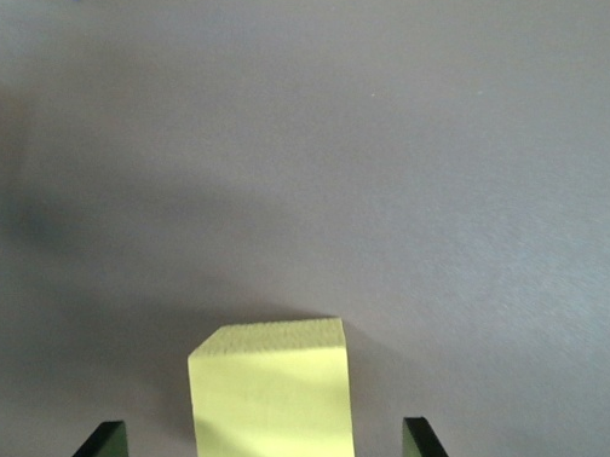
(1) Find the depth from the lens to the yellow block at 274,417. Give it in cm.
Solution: 16.8
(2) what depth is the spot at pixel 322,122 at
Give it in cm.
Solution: 22.8
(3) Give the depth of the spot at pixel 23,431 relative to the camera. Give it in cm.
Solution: 23.3
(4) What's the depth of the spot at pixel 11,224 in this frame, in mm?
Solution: 235
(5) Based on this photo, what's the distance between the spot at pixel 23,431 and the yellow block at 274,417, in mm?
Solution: 154
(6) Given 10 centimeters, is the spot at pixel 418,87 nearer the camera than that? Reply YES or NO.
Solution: NO
